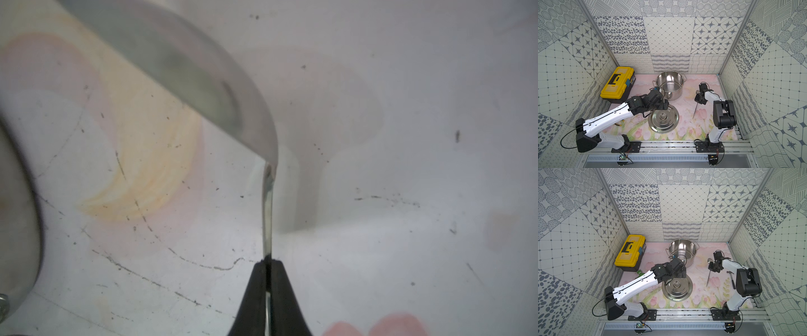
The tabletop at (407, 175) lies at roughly 94 millimeters from the camera.
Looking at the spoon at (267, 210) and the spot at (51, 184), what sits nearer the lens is the spoon at (267, 210).
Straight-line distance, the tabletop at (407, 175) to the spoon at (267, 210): 75 millimeters.
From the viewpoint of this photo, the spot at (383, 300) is 111 millimeters away.
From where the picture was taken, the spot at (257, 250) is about 119 millimeters away.
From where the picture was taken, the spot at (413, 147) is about 91 millimeters away.
